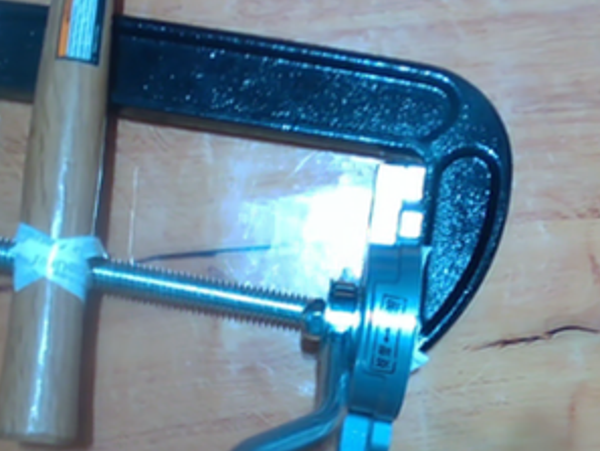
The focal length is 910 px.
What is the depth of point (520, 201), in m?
0.44
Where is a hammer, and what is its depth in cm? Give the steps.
Position in the image: (35, 405)
Edge pixels: (22, 200), (96, 210)
Span in the image = √((96 - 22)² + (210 - 200)²) = 75 px
True span ≈ 3.2 cm
Distance from the camera = focal length × true span / span in the image = 910 × 3.2 / 75 = 38.8 cm
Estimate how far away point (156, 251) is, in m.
0.45
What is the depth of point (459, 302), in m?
0.43
